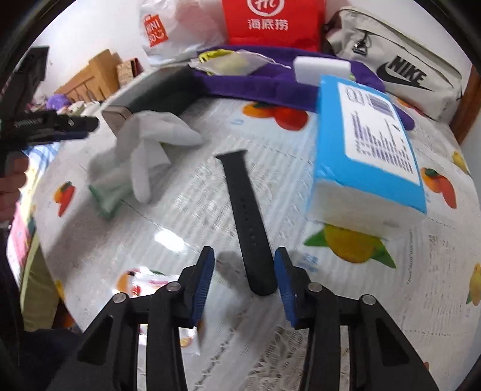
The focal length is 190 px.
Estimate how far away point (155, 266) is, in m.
0.13
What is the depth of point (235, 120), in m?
0.21
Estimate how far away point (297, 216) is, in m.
0.14
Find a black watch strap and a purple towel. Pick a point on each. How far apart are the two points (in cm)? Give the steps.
Black watch strap: pixel (256, 251), depth ≈ 12.8 cm
Purple towel: pixel (273, 84), depth ≈ 19.3 cm
Difference across the image ≈ 18.4 cm
Depth difference = 19.3 - 12.8 = 6.5 cm
Distance = √(difference across the image² + depth difference²) = √(18.4² + 6.5²) = 19.5 cm
